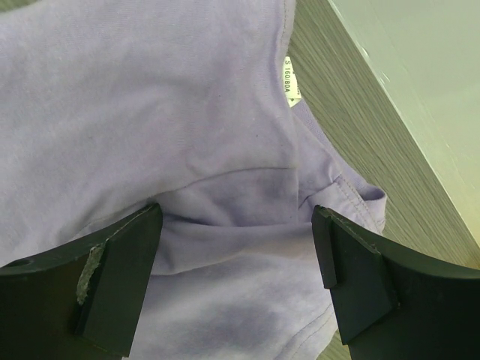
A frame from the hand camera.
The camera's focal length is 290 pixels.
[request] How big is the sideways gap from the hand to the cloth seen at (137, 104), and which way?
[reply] Left: 4.8 cm
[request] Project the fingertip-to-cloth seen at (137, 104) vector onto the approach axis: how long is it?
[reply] Approx. 3.7 cm
